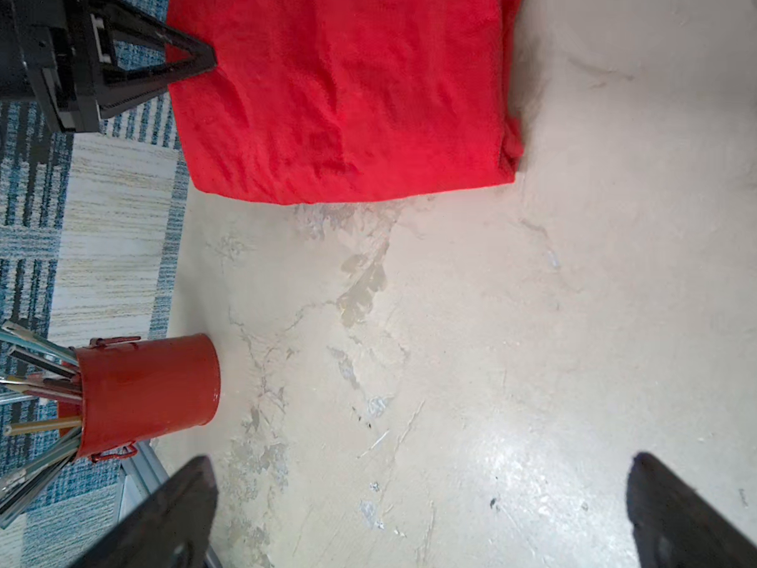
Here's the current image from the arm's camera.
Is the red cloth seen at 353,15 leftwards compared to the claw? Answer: Yes.
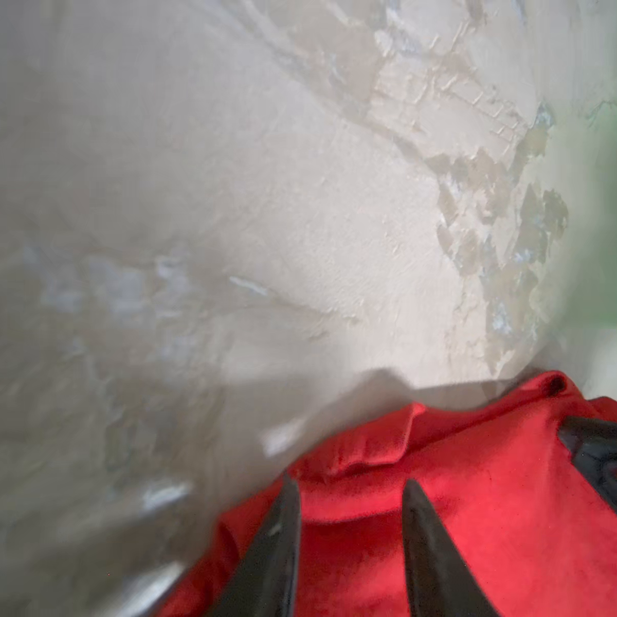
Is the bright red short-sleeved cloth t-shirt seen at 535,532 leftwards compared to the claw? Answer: No.
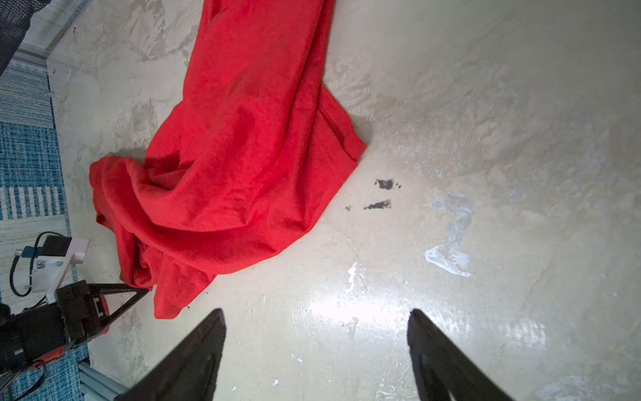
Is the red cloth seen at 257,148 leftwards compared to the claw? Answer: Yes.
